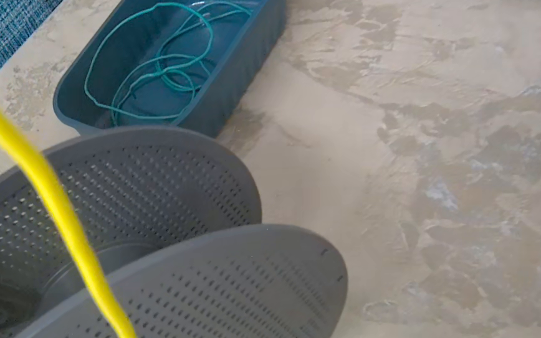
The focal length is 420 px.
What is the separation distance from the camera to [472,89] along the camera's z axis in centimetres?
38.4

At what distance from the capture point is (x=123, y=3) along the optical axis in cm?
43.9

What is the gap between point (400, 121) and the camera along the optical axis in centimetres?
37.8

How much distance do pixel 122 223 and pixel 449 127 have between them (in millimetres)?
264

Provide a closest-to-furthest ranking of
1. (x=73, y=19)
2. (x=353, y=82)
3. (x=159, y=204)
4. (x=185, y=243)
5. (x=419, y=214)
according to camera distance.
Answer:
1. (x=185, y=243)
2. (x=159, y=204)
3. (x=419, y=214)
4. (x=353, y=82)
5. (x=73, y=19)

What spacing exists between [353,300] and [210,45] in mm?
290

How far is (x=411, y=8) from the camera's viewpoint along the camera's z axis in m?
0.448

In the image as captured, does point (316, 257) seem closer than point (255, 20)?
Yes

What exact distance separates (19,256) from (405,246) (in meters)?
0.248

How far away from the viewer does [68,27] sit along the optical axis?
0.567 meters

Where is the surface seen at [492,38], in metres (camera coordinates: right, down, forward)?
(0.161, -0.092, 0.411)

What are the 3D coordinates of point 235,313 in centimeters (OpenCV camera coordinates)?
(-1.5, 5.6, 17.5)

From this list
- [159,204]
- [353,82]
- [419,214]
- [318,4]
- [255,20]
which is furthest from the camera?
[318,4]

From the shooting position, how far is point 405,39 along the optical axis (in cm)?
42.7

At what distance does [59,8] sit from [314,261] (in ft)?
1.943

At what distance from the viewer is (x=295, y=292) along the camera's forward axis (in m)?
0.198

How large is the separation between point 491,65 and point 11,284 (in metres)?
0.375

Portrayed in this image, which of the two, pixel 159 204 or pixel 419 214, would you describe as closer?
pixel 159 204

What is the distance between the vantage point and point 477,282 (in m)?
0.299

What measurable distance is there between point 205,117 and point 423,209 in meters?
0.168

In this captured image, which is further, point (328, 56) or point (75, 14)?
point (75, 14)

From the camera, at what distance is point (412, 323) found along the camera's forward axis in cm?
28.8

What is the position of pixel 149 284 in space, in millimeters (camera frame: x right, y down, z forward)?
(-41, 37, 137)
